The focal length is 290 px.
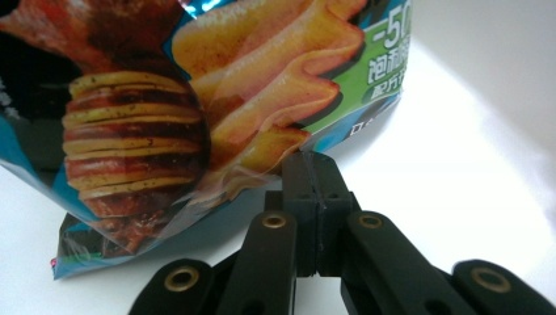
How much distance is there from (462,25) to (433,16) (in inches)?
0.67

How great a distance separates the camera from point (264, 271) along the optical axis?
0.056 m

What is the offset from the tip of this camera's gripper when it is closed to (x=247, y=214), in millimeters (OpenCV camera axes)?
(-22, 16, 3)

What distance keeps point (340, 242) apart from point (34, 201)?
13.0 cm

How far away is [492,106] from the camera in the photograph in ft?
0.514

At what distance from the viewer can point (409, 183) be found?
0.139m

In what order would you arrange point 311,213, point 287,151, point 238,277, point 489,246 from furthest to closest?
1. point 489,246
2. point 287,151
3. point 311,213
4. point 238,277

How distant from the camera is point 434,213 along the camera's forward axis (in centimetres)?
13.4

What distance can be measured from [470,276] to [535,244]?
11.2cm

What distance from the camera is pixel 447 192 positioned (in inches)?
5.47

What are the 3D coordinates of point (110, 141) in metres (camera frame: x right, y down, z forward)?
(-0.044, -0.004, 0.074)

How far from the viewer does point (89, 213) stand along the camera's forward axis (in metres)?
0.071

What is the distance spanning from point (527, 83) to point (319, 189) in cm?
13.3

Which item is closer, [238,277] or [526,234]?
[238,277]

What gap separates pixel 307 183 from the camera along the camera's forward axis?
3.33 inches

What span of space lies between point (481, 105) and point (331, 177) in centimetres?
12.7

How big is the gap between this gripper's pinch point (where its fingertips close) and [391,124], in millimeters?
68

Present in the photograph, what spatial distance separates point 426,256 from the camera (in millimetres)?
126

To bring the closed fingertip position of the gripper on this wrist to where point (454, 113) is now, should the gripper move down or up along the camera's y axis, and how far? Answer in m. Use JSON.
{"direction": "up", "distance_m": 0.032}

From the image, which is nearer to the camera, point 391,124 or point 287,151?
point 287,151

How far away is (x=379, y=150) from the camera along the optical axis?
0.475 ft

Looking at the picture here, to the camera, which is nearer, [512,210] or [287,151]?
[287,151]

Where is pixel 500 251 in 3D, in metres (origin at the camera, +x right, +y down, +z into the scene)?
(0.102, 0.043, 0.129)

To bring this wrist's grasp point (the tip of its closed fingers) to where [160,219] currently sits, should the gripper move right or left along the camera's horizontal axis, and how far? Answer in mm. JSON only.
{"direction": "left", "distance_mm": 42}

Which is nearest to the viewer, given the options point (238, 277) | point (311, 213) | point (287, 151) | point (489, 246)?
point (238, 277)

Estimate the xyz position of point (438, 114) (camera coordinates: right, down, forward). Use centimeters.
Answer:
(8.9, -2.4, 15.7)

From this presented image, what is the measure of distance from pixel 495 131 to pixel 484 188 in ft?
0.117
